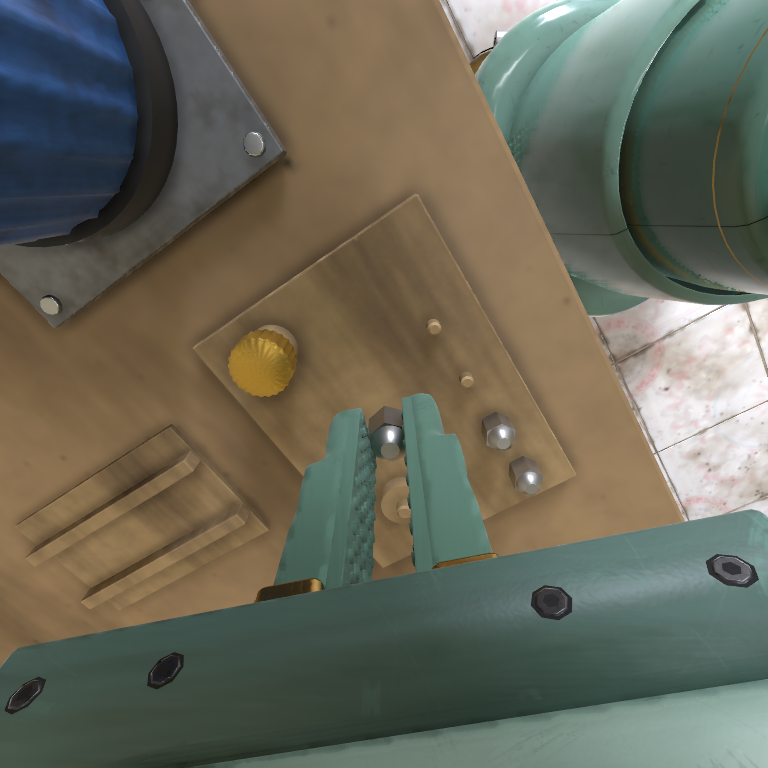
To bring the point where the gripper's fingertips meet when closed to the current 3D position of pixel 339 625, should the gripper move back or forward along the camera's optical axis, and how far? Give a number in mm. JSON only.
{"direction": "back", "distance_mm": 94}

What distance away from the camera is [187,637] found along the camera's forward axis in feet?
0.21

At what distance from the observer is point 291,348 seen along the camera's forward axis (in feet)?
0.61

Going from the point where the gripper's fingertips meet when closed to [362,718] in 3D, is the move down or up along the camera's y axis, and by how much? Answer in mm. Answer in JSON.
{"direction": "down", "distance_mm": 21}

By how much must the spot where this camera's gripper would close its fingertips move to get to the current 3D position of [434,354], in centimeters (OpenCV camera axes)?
(2.2, -2.8, 5.2)

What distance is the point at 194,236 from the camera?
19.1 centimetres

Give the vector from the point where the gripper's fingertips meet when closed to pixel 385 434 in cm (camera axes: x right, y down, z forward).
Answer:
(-0.1, 0.1, -1.1)

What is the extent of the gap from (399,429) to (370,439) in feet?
0.03

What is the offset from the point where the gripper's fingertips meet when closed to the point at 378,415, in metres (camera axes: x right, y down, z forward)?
(-0.003, -0.004, 0.000)

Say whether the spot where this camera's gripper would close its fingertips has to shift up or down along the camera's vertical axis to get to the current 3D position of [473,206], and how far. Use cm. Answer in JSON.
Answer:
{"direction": "up", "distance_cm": 8.8}

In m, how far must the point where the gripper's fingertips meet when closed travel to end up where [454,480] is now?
0.05

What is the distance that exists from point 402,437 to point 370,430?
1.2 centimetres

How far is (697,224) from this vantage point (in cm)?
36.1

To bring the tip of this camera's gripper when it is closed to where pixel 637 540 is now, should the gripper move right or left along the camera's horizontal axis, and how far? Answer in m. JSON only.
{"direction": "right", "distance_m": 0.032}

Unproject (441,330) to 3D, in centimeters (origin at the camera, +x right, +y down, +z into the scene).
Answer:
(2.6, -2.4, 19.9)

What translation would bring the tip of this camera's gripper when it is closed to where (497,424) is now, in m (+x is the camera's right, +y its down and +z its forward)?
(0.051, 0.004, 0.054)

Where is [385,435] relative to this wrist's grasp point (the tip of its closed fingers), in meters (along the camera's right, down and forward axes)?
(-0.001, 0.002, -0.011)

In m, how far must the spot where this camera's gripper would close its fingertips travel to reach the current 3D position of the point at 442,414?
0.07

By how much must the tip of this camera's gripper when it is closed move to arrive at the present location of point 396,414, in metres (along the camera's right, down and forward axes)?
(0.003, -0.004, -0.001)

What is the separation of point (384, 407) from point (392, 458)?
0.063ft
